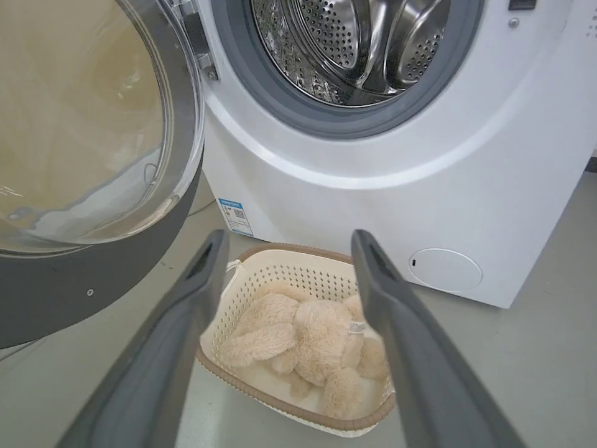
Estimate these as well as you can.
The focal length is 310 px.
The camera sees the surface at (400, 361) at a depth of 7.1 cm.
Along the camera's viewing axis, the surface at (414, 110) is 39.8 cm out.
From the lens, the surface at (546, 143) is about 33.8 cm away.
